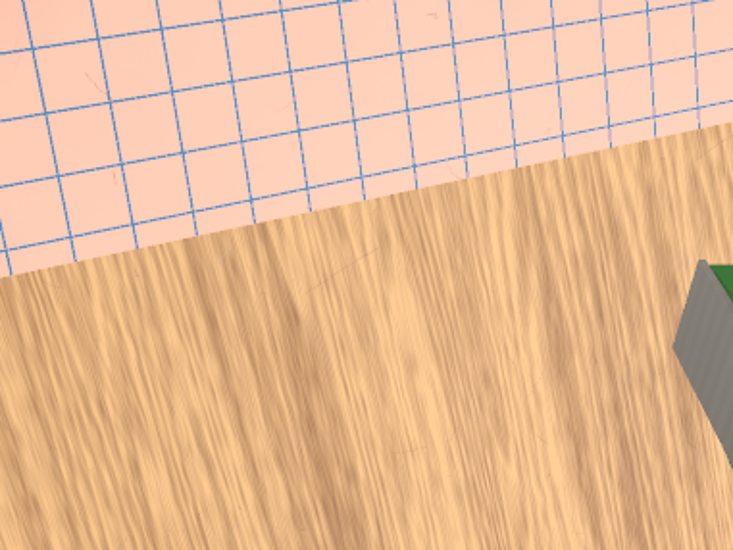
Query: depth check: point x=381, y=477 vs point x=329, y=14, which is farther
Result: point x=381, y=477
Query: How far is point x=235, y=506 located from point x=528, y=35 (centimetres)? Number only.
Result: 18.1
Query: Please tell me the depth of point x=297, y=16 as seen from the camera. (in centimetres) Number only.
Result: 26.4
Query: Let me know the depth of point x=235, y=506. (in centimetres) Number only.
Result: 29.7
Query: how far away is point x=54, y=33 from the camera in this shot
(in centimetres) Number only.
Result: 24.0
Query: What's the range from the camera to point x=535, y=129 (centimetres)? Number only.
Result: 30.3
